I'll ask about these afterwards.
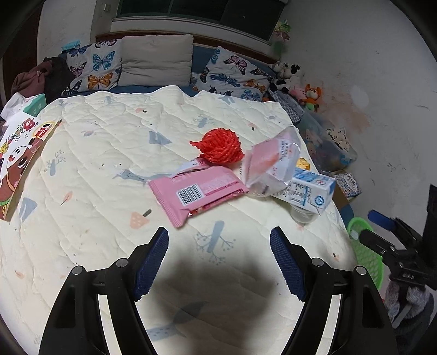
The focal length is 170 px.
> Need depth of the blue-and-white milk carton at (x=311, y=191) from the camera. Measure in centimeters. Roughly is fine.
21
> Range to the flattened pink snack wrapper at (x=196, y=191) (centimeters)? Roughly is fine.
21
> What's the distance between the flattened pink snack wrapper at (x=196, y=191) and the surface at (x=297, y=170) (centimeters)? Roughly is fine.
17
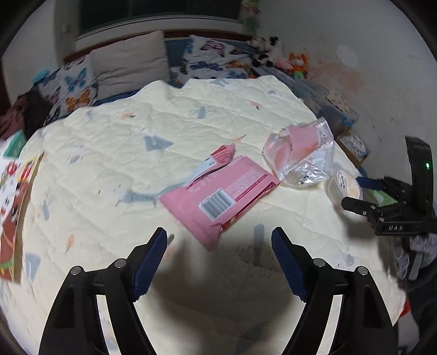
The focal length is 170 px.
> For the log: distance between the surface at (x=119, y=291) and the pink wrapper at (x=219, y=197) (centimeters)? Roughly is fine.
13
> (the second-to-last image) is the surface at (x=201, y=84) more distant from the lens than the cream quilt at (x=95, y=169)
Yep.
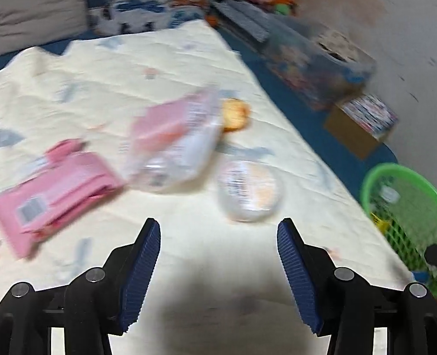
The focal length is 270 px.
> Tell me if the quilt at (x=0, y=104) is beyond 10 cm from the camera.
Yep.
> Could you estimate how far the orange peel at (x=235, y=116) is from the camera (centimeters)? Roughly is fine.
33
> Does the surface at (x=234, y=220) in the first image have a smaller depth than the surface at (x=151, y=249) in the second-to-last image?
Nope.
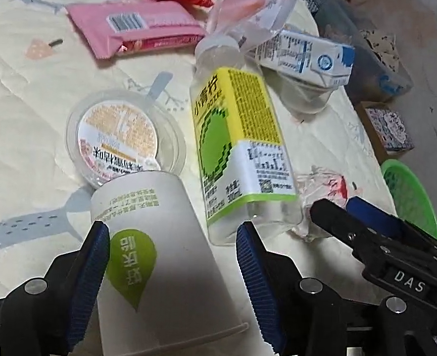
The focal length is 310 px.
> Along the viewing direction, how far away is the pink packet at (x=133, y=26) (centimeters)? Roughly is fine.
22
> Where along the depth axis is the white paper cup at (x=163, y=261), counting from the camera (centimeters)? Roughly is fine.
12
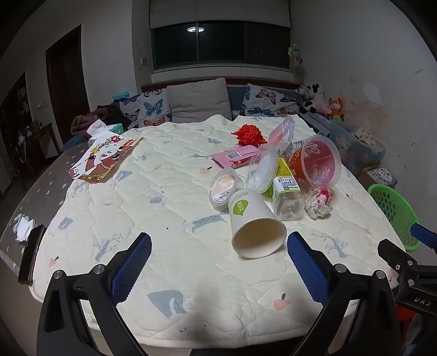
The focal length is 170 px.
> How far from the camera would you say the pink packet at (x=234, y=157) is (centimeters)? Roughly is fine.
37
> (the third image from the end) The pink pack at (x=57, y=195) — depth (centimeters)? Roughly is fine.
20
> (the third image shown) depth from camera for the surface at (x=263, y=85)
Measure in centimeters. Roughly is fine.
101
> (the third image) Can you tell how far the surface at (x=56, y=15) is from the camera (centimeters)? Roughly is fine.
95
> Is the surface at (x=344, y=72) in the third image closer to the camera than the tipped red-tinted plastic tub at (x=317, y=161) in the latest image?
Nope.
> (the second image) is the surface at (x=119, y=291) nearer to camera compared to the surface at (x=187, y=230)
Yep.
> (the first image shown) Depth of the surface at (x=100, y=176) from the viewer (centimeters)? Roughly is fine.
21
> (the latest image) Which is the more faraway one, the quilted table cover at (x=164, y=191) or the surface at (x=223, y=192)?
quilted table cover at (x=164, y=191)
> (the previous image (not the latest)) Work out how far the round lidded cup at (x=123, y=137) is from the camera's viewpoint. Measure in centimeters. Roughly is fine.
17
